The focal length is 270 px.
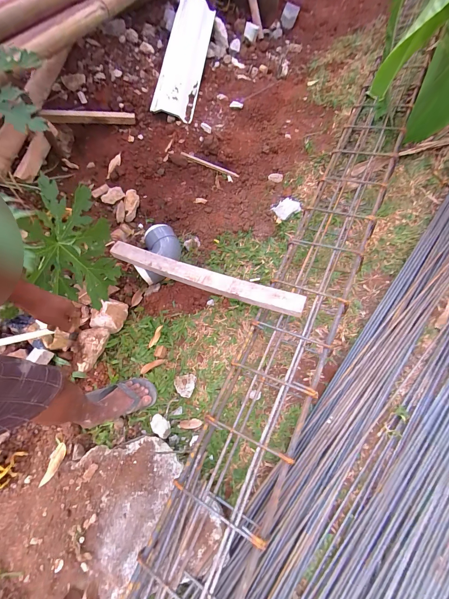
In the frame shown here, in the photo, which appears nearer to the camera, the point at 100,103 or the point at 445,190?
the point at 445,190

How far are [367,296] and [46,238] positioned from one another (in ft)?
3.237

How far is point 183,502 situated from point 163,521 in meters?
0.070

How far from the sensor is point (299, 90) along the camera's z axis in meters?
1.338

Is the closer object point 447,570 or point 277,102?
point 447,570

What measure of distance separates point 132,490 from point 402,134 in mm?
1538

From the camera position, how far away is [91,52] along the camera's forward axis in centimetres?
118.4

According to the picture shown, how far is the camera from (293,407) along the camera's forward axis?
0.821 meters

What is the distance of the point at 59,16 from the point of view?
3.360ft

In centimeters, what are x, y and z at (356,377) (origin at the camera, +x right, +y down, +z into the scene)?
(38.1, 22.5, 76.6)

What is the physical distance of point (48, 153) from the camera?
45.86 inches

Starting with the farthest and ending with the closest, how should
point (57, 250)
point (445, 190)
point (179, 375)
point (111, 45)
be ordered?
point (111, 45) > point (445, 190) > point (179, 375) > point (57, 250)

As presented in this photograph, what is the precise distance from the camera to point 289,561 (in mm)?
658

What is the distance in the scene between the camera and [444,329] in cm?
85.3

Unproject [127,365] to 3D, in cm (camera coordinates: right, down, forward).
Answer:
(-34.2, 23.2, 93.5)

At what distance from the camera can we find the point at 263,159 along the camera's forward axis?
123.3cm

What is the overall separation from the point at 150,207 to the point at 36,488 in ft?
3.418

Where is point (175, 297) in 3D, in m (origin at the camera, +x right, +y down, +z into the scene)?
(-0.187, -0.007, 1.022)

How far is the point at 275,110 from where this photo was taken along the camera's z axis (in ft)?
4.280

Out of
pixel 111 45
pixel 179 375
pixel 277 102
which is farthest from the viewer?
pixel 277 102

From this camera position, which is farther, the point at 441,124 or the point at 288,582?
the point at 441,124

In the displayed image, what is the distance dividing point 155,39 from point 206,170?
29.97 inches

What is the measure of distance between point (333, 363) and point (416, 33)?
3.358 ft
